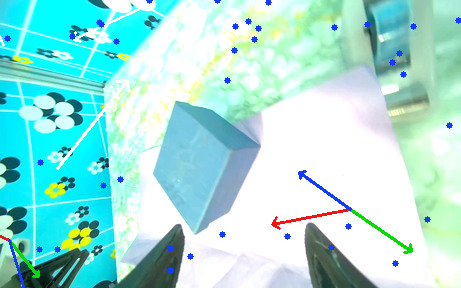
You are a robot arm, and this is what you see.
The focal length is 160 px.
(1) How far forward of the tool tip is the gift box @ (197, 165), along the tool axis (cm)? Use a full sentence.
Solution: Depth-wise, along the approach, the gift box @ (197, 165) lies in front of the fingers by 11.5 centimeters.
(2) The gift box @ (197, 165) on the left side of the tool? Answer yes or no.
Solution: yes
